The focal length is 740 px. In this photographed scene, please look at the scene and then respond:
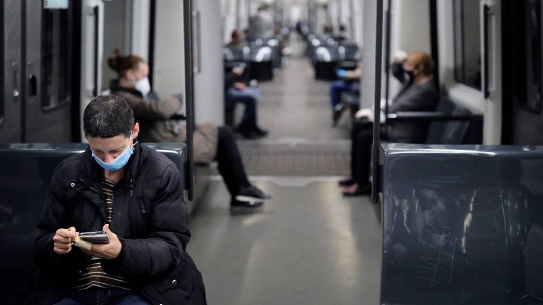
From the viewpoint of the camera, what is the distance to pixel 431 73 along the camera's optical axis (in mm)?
6129

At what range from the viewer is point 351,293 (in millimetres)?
4035

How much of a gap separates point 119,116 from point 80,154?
0.26 m

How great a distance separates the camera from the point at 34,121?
15.0 ft

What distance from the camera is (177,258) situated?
100 inches

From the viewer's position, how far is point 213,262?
4.57m

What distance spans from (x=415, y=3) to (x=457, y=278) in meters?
4.24

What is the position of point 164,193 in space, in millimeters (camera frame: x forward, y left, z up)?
(2580, 372, -143)

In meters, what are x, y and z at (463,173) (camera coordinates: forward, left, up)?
(3.18, -0.82, -0.09)

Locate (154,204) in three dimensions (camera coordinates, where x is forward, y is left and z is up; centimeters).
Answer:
(257, 40, -18)

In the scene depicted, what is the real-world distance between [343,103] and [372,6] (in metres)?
2.99

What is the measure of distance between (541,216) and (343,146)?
5.55 meters

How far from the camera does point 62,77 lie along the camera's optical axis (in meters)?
5.31

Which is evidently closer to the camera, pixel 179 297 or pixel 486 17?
pixel 179 297

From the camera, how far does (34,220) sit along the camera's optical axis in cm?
333

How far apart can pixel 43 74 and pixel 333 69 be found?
37.6 ft

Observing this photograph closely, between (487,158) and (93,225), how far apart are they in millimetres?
1663

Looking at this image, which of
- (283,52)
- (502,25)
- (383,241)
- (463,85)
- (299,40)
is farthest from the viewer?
(299,40)

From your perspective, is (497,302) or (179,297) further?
(497,302)

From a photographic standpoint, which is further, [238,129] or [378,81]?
[238,129]

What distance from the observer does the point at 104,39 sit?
616cm

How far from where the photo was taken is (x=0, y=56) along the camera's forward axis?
3852 millimetres

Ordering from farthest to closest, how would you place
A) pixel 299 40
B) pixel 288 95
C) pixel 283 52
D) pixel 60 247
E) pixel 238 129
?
1. pixel 299 40
2. pixel 283 52
3. pixel 288 95
4. pixel 238 129
5. pixel 60 247
